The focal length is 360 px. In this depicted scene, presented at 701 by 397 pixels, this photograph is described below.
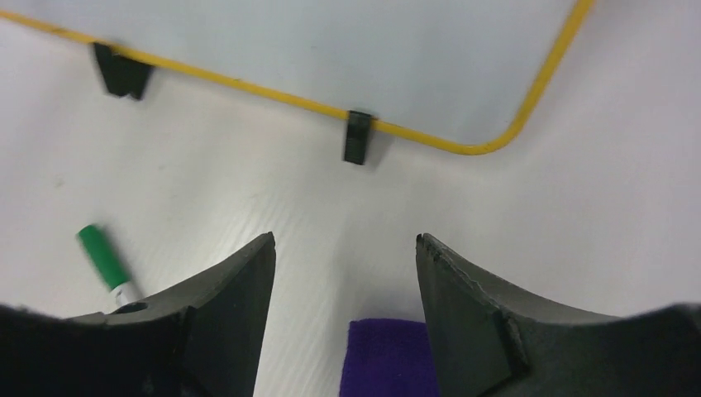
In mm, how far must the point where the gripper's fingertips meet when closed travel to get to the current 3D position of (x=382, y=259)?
66

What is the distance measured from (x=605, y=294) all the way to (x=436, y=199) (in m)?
0.108

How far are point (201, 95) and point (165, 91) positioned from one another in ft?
0.081

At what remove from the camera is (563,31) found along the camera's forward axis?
139 mm

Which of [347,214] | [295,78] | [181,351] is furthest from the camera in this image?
[347,214]

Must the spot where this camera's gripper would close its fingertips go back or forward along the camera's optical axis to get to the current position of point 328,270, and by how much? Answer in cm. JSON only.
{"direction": "forward", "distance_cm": 6.0}

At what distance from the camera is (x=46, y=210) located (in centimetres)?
22.4

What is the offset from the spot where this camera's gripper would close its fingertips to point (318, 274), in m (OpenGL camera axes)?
(-0.016, -0.027, -0.060)

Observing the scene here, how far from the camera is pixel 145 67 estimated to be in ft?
0.755

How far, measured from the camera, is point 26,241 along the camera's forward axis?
0.220 meters

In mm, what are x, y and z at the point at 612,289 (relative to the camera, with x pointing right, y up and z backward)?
(150, -51, -201)

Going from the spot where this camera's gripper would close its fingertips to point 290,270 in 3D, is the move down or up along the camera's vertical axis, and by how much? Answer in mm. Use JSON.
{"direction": "down", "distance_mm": 25}

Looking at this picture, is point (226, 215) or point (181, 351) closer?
point (181, 351)

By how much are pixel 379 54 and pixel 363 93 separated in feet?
0.073

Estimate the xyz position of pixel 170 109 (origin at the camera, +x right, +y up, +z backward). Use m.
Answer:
(-0.117, 0.059, -0.233)

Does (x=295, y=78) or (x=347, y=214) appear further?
(x=347, y=214)

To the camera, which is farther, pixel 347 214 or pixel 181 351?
pixel 347 214

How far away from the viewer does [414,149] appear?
0.725ft

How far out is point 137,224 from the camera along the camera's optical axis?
0.219 meters

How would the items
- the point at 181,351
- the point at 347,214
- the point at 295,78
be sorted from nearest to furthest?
1. the point at 181,351
2. the point at 295,78
3. the point at 347,214

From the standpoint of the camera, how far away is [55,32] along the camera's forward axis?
224mm

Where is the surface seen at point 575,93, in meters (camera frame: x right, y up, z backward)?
(0.143, 0.067, -0.224)

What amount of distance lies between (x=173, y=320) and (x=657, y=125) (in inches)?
10.95

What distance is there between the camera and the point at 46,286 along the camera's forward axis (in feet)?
0.704

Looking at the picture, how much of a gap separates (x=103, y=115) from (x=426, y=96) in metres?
0.209

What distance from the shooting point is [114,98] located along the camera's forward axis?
0.775 feet

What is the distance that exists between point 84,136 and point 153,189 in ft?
0.203
